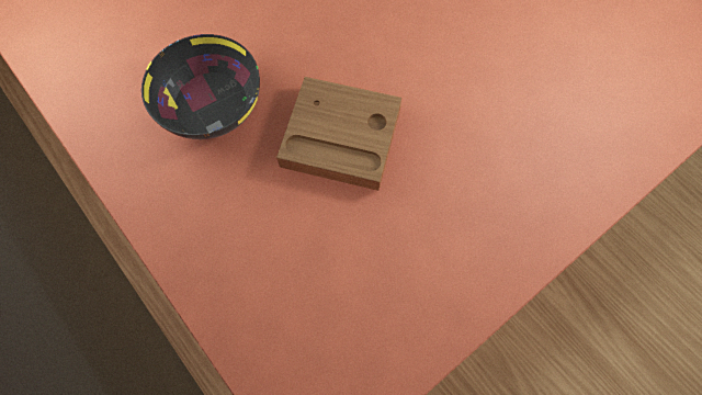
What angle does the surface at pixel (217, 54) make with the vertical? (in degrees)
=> 30
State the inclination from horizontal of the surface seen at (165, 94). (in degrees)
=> 53
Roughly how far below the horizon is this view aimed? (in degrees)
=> 69
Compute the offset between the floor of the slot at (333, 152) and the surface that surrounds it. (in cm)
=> 0.9
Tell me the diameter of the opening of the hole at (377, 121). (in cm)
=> 2.9
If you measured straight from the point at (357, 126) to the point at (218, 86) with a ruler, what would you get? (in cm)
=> 24.6
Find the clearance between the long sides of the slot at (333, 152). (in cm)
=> 3.3
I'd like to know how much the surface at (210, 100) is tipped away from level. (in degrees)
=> 0
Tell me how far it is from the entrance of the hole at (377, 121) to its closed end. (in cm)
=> 1.0
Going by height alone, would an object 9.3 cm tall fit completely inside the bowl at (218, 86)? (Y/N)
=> N
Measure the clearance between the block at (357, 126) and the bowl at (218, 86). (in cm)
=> 5.6
